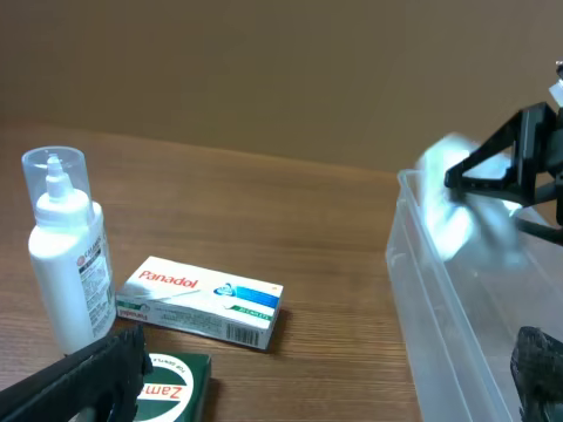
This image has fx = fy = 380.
How far am I from the small dark green cardboard box at [173, 394], measured at the fingertips (centimetres)? Answer in JSON.
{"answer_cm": 17.4}
Tell me the sideways distance I'd have to cover to line up with the Panadol box at [194, 299]. In centimetres, please. Answer in JSON. Use signs: + is right.
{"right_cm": -10.4}
Horizontal alignment with the bottle requires moving which way, left or right? Answer in JSON.
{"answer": "left"}
